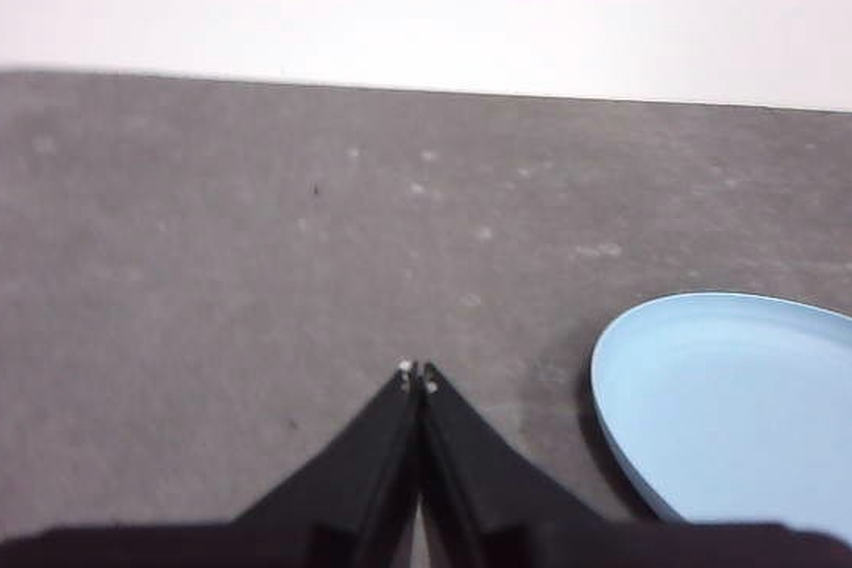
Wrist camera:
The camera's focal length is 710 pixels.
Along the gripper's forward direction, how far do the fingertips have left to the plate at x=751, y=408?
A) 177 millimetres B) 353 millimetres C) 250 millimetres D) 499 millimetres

A

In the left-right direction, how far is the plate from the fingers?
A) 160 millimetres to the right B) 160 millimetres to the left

A

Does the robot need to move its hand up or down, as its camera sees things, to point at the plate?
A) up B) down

B

